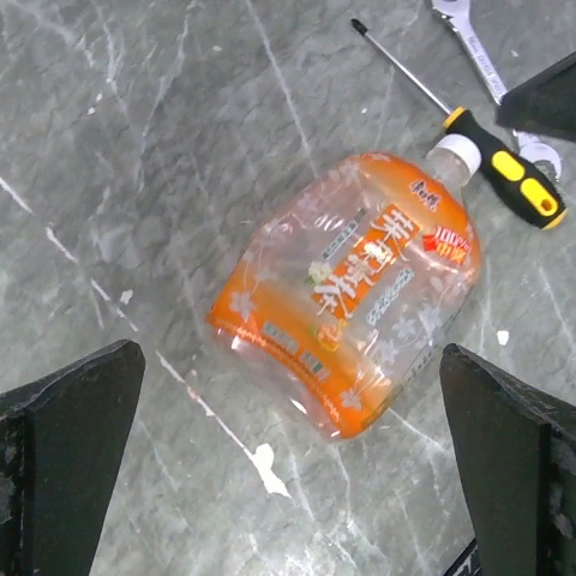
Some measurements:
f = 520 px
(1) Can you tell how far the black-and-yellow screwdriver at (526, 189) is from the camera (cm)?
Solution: 34.2 cm
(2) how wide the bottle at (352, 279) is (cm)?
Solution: 10.7 cm
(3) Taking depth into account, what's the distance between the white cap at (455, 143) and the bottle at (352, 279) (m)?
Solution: 0.134 m
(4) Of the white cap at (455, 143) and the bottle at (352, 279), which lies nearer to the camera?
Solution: the bottle
